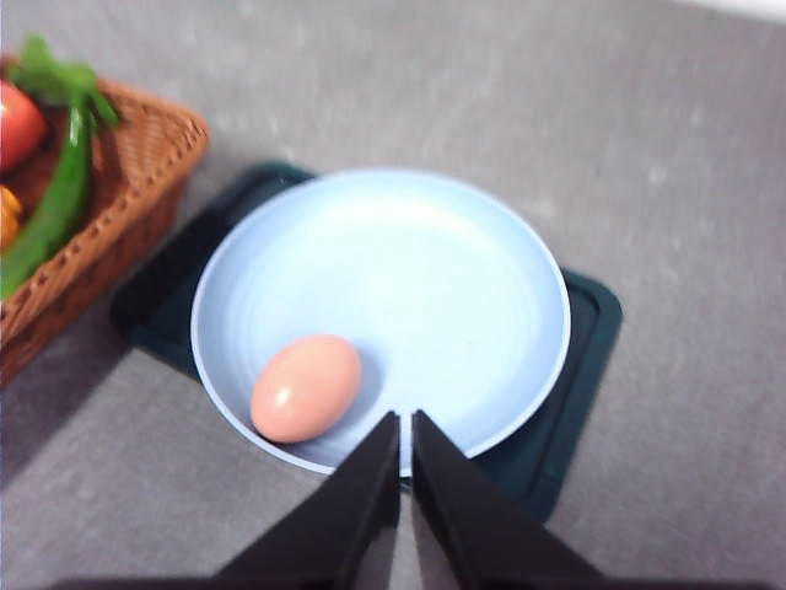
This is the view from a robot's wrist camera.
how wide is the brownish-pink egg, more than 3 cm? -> Yes
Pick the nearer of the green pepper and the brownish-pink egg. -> The brownish-pink egg
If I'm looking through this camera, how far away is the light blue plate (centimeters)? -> About 33 cm
